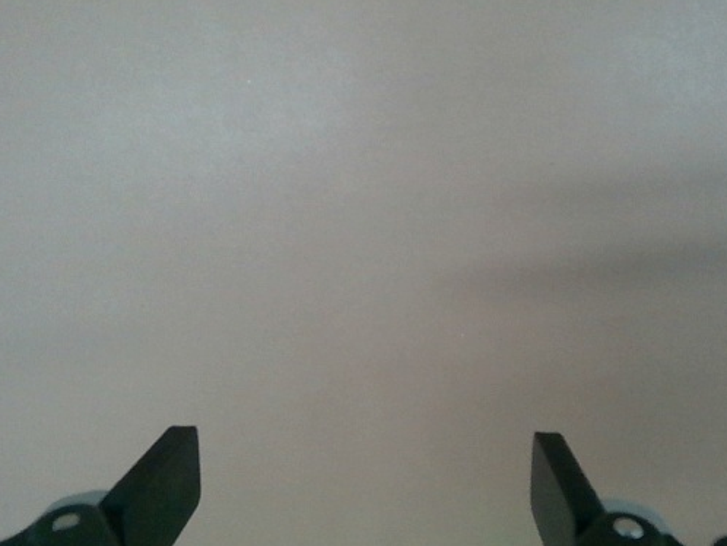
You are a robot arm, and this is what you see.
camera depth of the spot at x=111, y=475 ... 27.3in
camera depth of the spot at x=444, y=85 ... 22.1in
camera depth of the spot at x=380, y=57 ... 22.1in
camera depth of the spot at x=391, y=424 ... 25.5in
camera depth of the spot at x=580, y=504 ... 4.5in
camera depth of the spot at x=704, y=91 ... 21.1in
